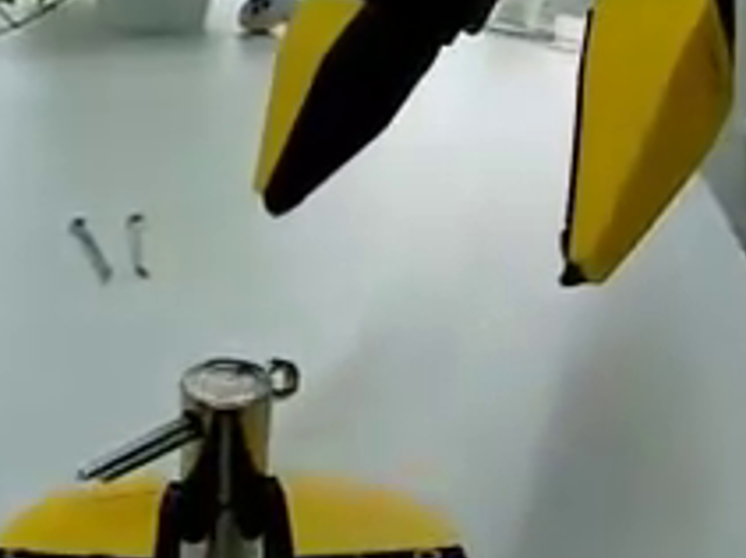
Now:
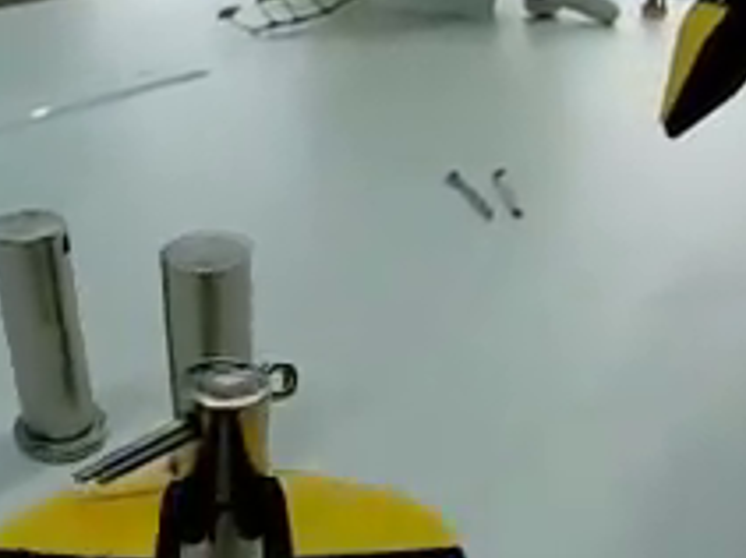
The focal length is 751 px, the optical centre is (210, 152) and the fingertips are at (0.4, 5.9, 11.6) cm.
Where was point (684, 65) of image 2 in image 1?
[297, 86]
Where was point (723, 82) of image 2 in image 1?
[369, 110]
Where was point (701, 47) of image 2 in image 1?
[324, 59]
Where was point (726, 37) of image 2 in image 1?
[364, 42]
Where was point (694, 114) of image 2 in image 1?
[325, 159]
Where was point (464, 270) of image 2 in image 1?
[70, 338]
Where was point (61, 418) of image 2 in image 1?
out of view
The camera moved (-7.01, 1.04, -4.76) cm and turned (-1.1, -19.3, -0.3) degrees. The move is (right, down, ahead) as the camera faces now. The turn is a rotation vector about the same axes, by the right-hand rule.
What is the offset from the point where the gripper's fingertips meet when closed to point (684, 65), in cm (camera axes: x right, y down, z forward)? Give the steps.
Match in image 1: (297, 86)
Lens distortion: too large to triangulate
Depth ~ 20.9 cm
Right of the camera ~ 15.5 cm
Down from the camera ~ -2.9 cm
Offset = (right, down, depth) - fingertips = (15.5, -2.9, 20.9) - (0.4, 5.9, 11.6) = (15.1, -8.8, 9.3) cm
Is that point where the fingertips would close? no
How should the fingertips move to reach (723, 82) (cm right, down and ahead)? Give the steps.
Match in image 1: (369, 110)
Lens distortion: too large to triangulate
Depth ~ 20.3 cm
Right of the camera ~ 16.7 cm
Down from the camera ~ -2.3 cm
Offset = (right, down, depth) - fingertips = (16.7, -2.3, 20.3) - (0.4, 5.9, 11.6) = (16.3, -8.2, 8.7) cm
Is that point where the fingertips would close? no
